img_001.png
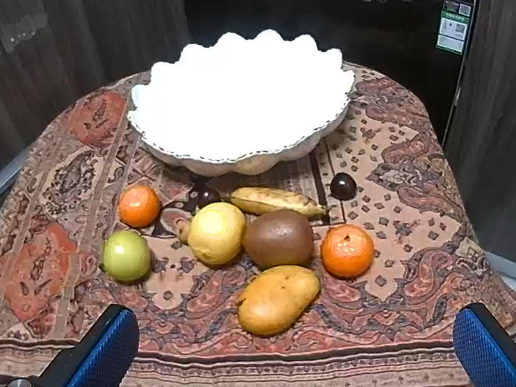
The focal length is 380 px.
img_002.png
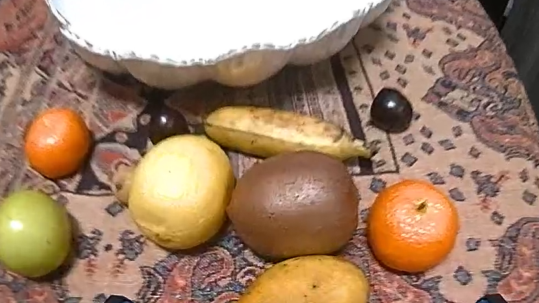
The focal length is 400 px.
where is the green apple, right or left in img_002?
left
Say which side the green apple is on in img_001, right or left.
left
